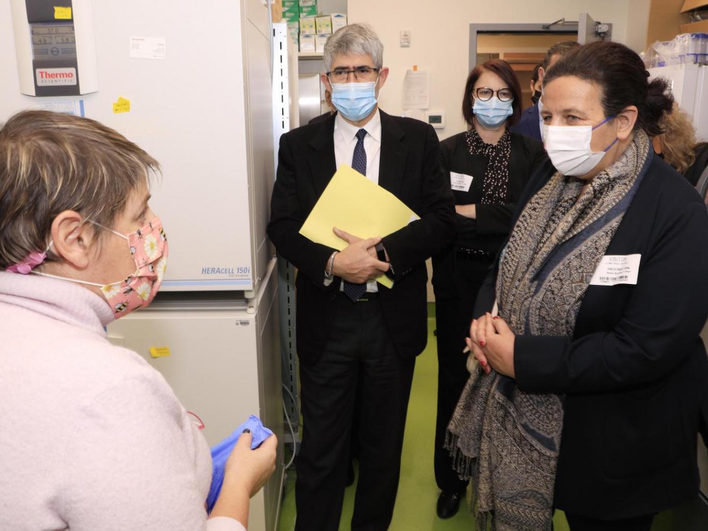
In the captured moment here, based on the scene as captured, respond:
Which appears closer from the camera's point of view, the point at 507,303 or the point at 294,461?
the point at 507,303

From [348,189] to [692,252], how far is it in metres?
0.90

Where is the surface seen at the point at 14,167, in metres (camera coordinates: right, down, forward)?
(-0.40, -0.12, 0.64)

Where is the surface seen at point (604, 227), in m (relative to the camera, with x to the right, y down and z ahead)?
(0.55, -0.08, 1.23)

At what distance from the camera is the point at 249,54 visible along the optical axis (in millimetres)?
1534

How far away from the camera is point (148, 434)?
0.60 meters

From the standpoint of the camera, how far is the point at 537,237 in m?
1.41

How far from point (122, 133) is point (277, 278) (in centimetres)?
89

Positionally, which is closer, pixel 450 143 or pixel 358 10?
pixel 450 143

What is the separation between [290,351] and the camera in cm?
237

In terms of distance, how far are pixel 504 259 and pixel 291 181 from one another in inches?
28.0

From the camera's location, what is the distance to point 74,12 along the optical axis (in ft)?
4.54

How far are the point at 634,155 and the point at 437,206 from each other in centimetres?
65

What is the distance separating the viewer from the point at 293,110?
276 centimetres

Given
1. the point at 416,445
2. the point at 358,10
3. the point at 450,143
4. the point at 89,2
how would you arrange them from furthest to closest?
the point at 358,10, the point at 416,445, the point at 450,143, the point at 89,2

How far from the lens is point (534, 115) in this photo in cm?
257

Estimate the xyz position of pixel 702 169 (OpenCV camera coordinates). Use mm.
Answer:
(1296, -358, 2111)

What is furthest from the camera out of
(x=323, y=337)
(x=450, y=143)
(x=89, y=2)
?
(x=450, y=143)

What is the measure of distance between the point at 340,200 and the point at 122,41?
2.40 ft

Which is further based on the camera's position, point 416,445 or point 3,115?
point 416,445

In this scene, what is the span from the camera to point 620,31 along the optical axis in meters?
4.53

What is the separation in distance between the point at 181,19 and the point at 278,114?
778 millimetres

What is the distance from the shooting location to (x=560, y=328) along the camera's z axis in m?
1.31
